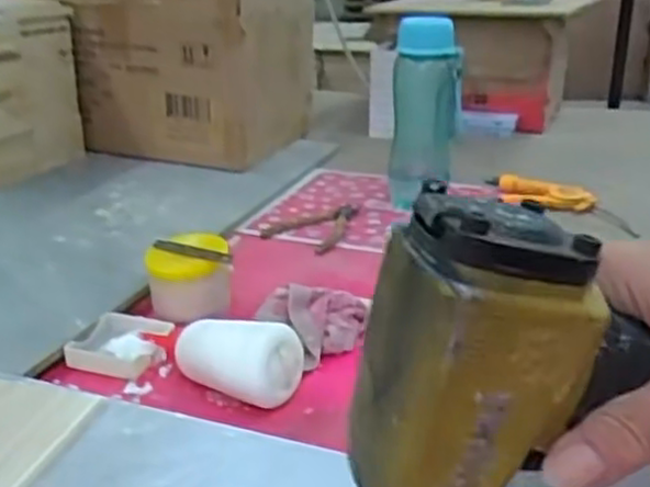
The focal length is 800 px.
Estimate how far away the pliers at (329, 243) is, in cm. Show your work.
Edge pixels: (259, 236), (359, 210)
True size across the view ≈ 12.8 cm
Size in pixels = √((359 - 259)² + (236 - 210)²) = 103 px
Depth = focal length · true size / size in pixels = 800 · 12.8 / 103 = 99.4 cm
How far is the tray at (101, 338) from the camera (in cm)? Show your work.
Edge pixels: (66, 343), (156, 361)
True size across the view ≈ 8.1 cm
Size in pixels = √((156 - 66)² + (361 - 343)²) = 92 px
Depth = focal length · true size / size in pixels = 800 · 8.1 / 92 = 70.4 cm
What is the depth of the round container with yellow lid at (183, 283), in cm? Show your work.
Edge pixels: (188, 232), (188, 323)
True size across the view ≈ 8.9 cm
Size in pixels = 323 - 232 = 91 px
Depth = focal length · true size / size in pixels = 800 · 8.9 / 91 = 78.2 cm
